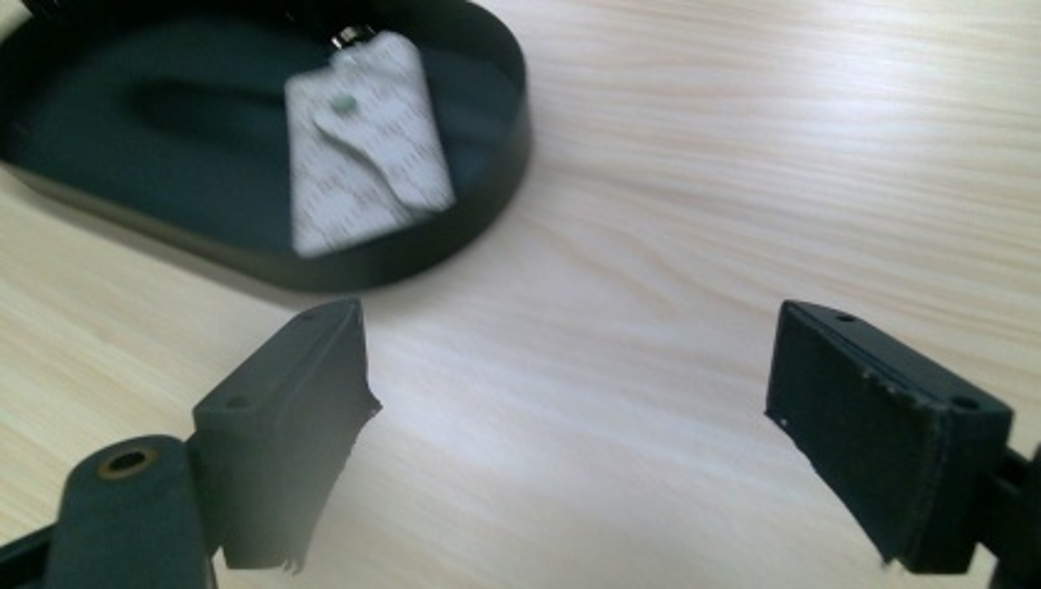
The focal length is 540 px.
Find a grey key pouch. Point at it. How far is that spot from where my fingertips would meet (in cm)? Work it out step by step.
Where the fingertips would meet: pixel (561, 325), depth ~ 11.2 cm
Grey key pouch: pixel (364, 141), depth ~ 21.1 cm
Forward = object depth - fingertip depth = 21.1 - 11.2 = 9.9 cm
Right of the fingertips ~ -7.0 cm
Down from the fingertips ~ -6.7 cm
Total distance = sqrt(forward**2 + right**2 + down**2) = sqrt(9.9**2 + (-7.0)**2 + (-6.7)**2) = 13.9 cm
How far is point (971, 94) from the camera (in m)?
0.22
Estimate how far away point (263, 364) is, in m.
0.08
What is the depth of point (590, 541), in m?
0.16
